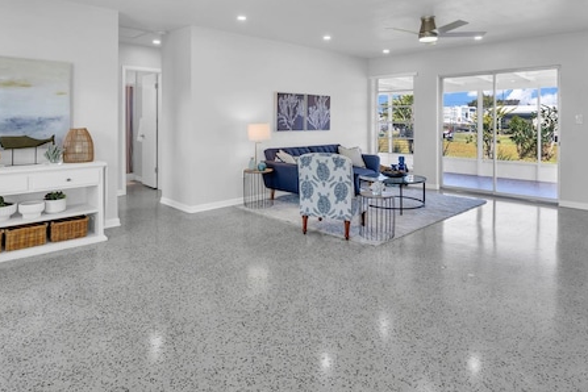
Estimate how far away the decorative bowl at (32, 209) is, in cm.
397.9
